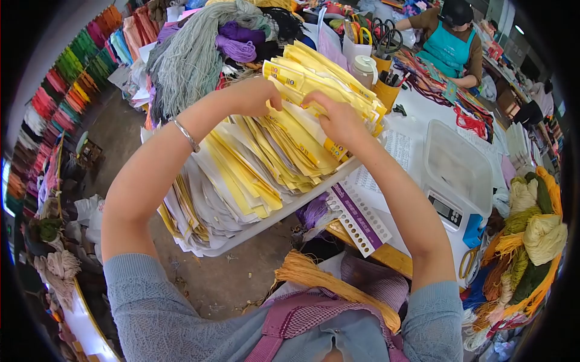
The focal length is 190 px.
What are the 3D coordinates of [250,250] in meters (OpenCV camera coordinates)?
(-0.215, 0.394, 1.028)

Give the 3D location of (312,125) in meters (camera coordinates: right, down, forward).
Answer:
(0.056, -0.123, 0.388)

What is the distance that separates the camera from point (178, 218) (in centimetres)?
25.7

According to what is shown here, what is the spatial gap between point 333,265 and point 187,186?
49.5 centimetres

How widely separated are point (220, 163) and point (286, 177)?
127 millimetres

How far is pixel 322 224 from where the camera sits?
1.363 feet

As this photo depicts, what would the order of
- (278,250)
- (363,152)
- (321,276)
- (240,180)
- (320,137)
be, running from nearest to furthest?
(363,152) < (240,180) < (320,137) < (321,276) < (278,250)

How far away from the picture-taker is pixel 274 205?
0.319 metres

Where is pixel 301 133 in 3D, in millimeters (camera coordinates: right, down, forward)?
(31, -109, 406)

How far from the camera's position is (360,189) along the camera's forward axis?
0.441 meters

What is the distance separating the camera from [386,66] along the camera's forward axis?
0.470 meters

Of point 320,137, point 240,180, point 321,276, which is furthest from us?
point 321,276

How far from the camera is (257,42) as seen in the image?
0.410 meters

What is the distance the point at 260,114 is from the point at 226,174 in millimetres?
127

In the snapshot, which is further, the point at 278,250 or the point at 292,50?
the point at 278,250

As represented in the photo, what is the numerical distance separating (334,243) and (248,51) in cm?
63.7

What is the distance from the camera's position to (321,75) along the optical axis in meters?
0.339

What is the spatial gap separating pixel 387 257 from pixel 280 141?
0.358m

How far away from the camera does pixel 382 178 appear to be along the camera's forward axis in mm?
272

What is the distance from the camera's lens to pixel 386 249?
376mm

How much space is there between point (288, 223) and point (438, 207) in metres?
0.786

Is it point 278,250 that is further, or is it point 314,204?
point 278,250
